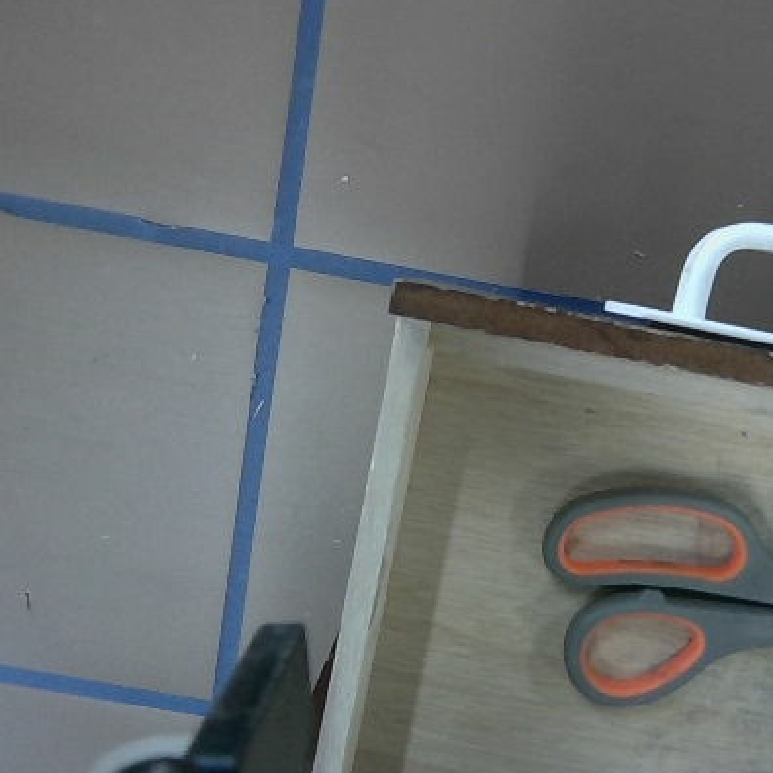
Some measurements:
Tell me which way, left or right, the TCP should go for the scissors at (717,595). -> Right
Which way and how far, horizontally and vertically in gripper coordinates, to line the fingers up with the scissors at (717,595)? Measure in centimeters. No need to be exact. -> Right: 6 cm; down: 6 cm
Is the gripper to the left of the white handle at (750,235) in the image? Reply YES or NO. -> YES
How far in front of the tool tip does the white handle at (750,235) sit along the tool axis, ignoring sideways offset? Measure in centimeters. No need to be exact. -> 12 cm
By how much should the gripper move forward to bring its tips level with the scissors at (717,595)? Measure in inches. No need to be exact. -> 6 in
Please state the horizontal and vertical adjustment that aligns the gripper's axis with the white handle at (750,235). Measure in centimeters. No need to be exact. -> Right: 5 cm; up: 7 cm
